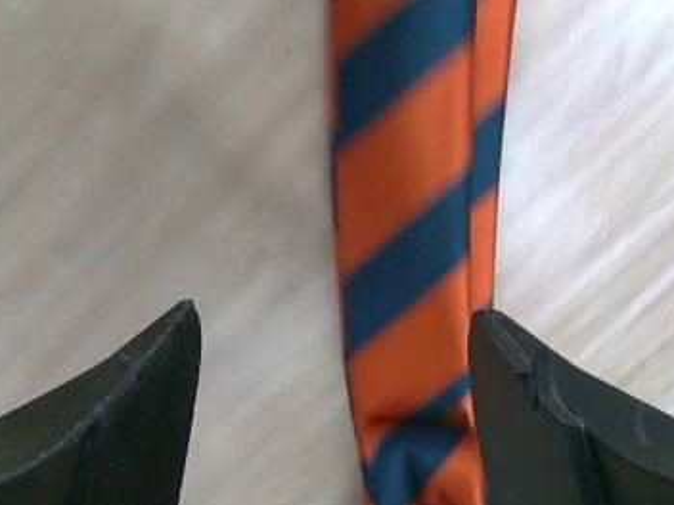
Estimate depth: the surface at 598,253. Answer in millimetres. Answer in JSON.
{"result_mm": 210}

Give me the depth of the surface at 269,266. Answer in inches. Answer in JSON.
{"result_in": 8}

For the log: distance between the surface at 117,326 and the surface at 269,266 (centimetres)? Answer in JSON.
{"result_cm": 5}

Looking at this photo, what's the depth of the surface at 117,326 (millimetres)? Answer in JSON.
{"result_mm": 219}

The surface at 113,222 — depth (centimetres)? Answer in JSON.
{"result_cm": 21}

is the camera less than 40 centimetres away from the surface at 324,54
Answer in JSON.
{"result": true}

